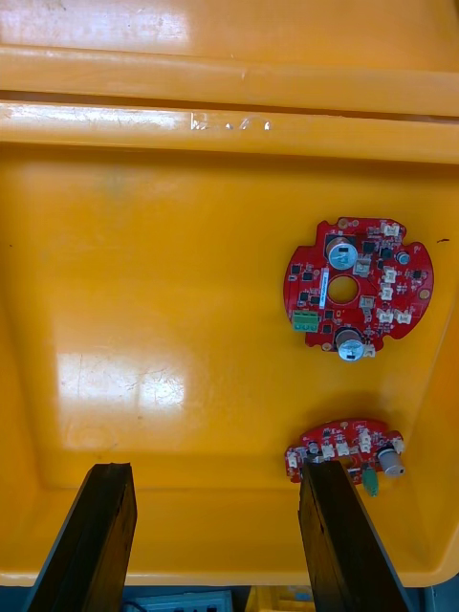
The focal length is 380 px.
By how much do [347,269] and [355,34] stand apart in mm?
126

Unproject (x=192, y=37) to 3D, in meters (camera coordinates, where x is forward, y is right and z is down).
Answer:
(0.190, -0.014, -0.132)

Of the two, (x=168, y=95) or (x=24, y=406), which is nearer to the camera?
(x=168, y=95)

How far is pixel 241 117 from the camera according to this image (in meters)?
0.147

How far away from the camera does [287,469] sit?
303mm

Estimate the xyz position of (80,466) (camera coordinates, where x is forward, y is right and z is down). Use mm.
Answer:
(303, -113, 138)

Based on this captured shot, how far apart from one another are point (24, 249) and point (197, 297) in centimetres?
11.1

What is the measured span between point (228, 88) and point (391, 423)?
0.268 metres

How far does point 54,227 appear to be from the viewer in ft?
0.740

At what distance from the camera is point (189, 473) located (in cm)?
31.0

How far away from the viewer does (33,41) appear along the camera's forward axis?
0.618 feet

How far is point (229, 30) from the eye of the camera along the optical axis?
189 mm

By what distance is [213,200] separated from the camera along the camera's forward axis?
0.221 meters

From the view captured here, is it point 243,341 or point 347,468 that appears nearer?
point 243,341

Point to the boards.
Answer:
[344,449]

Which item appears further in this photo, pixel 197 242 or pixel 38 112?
pixel 197 242

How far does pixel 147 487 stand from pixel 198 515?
0.048 metres

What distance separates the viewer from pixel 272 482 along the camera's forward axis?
1.038ft
